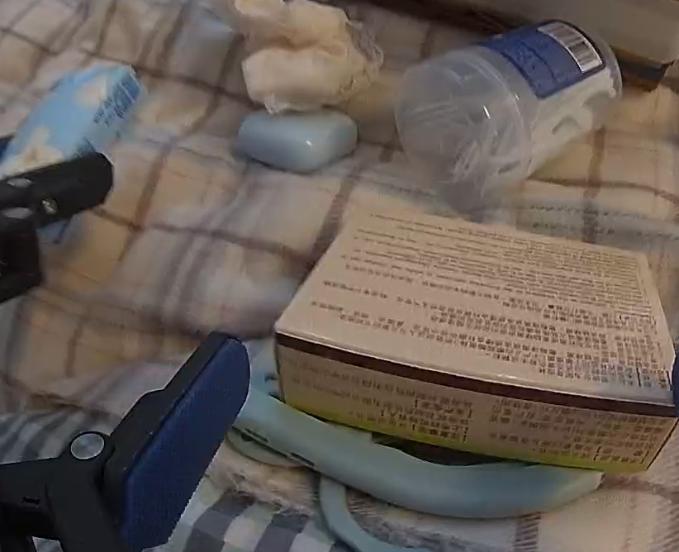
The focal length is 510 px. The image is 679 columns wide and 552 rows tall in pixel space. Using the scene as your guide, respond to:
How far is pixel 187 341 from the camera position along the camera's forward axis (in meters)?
0.19

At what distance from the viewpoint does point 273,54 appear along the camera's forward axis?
0.21 metres

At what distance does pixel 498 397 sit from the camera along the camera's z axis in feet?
0.38

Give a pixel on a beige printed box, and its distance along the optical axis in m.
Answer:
(481, 323), 0.129 m

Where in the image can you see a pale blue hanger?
[398, 488]

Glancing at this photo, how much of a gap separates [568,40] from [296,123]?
0.13 m

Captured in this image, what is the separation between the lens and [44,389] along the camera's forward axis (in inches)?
7.46

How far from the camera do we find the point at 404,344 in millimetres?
123

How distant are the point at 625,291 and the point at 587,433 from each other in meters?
0.05

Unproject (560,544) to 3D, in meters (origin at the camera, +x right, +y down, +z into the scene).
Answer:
(0.052, 0.073, 0.112)

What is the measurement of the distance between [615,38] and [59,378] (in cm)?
30.2

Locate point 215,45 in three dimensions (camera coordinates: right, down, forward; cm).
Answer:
(-7.3, -12.1, 25.4)

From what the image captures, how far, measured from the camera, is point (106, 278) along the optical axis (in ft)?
0.72

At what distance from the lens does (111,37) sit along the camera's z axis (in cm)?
27.2

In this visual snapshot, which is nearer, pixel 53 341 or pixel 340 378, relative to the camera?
pixel 340 378

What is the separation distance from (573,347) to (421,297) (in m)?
0.04

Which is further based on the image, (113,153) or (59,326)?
(113,153)

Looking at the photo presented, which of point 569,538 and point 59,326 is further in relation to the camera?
point 59,326

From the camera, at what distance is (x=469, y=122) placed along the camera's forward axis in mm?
177
